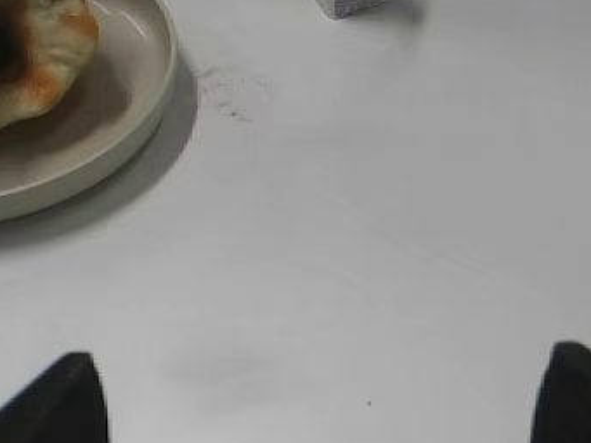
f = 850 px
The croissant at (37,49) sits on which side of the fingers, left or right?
left
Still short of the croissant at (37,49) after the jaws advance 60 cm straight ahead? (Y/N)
N.
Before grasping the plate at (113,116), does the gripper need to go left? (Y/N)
Y.
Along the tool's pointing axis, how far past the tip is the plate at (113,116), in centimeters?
34.5
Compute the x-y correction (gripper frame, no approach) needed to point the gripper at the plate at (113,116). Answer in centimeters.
left by 10.7, down by 5.5
